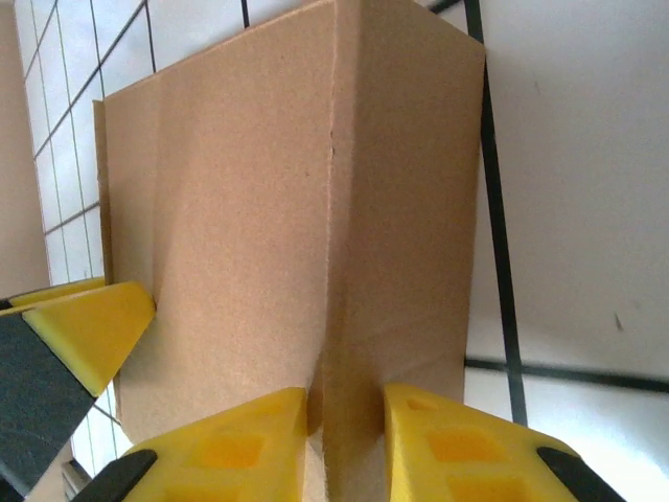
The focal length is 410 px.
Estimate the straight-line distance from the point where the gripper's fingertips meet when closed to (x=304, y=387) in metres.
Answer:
0.010

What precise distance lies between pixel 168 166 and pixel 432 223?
3.55 inches

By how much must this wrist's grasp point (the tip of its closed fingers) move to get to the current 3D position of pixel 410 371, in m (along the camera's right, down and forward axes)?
(0.016, -0.007, 0.005)

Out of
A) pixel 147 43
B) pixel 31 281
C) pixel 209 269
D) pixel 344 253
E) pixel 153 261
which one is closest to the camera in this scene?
pixel 344 253

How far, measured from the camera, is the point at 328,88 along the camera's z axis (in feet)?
0.271

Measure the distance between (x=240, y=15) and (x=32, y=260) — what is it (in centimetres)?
60.1

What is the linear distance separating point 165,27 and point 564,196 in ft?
0.770

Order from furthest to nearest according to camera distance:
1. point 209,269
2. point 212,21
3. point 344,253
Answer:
point 212,21
point 209,269
point 344,253

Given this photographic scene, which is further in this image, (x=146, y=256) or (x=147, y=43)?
(x=147, y=43)

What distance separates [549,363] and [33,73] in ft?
2.034

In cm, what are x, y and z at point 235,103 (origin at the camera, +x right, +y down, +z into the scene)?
(-2.5, -3.9, 10.6)

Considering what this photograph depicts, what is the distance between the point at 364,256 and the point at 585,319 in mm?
55

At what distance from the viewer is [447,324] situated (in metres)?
0.108

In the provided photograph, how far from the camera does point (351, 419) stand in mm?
85

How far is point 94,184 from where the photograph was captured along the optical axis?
36.0cm

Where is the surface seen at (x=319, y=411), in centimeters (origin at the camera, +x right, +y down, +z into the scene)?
(-0.3, 3.3, 8.8)

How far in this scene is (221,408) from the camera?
0.125 meters

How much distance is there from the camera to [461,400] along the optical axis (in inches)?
4.64

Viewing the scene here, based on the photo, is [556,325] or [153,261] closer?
[556,325]

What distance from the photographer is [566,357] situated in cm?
9.8

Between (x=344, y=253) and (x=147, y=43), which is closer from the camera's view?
(x=344, y=253)

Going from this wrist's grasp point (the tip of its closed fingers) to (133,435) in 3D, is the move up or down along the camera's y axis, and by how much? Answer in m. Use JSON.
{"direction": "down", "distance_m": 0.047}

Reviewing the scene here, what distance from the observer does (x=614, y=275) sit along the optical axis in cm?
8.9

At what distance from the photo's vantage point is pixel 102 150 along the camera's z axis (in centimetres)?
17.7

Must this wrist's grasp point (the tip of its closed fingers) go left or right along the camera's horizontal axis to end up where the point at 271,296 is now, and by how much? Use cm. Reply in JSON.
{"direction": "left", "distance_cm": 1.8}

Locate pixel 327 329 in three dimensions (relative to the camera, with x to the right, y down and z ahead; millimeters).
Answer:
(-1, 15, 82)
